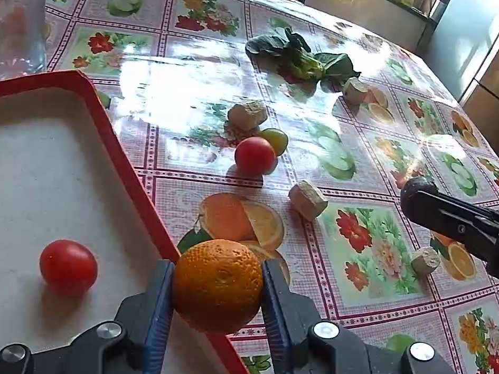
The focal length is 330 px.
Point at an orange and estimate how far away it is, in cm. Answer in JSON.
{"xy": [216, 290], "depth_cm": 10.1}
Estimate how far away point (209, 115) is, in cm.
31.4
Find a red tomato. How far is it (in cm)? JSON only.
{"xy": [66, 264], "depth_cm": 15.3}
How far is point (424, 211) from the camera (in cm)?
15.8
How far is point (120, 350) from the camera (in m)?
0.074
